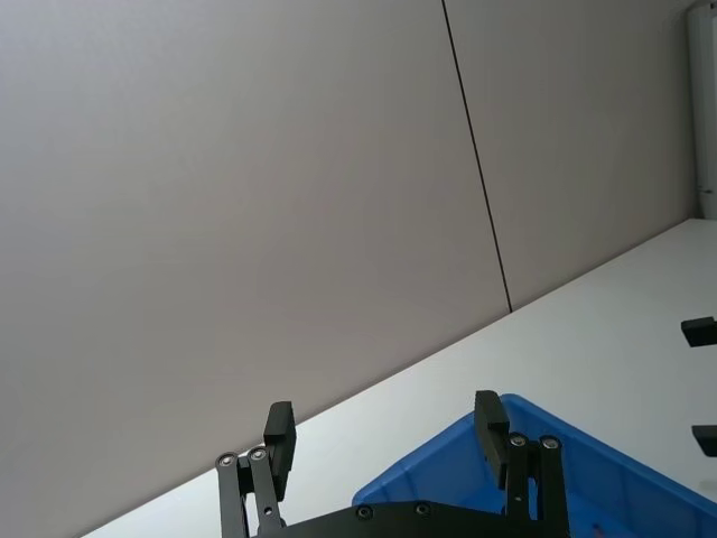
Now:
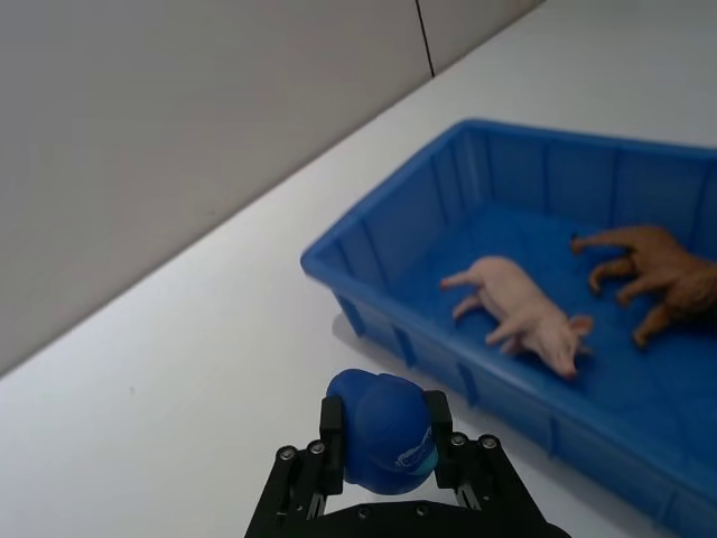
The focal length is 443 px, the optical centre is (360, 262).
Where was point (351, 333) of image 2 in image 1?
out of view
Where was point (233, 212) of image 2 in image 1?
[320, 410]
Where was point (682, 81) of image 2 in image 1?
out of view
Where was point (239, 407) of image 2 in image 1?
out of view
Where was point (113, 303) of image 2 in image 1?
[211, 474]
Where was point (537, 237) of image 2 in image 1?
hidden
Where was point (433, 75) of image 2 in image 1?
[510, 311]
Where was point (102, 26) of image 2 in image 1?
[258, 274]
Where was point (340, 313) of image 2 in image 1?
out of view
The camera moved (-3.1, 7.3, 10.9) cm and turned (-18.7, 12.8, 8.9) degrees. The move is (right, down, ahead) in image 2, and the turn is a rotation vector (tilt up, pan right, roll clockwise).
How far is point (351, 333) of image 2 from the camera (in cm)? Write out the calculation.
Same point in image 1: out of view, so can't triangulate
Estimated depth ≈ 30.7 cm
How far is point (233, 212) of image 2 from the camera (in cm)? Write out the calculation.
Same point in image 1: (320, 410)
Lens distortion: small
With the camera's turn undone = (320, 410) rotated by (18.7, -12.8, -8.9) degrees = (234, 275)
Disparity in y = 275 - 212 = 63 px
Pixels from centre = 275 - 262 = 13 px
Depth = (focal length · move down - pixels from centre · move ahead) / disparity = (443 · 7.3 - 13 · 10.9) / 63 = (3233.9 - 141.7) / 63 = 3092.2 / 63 = 49.1 cm
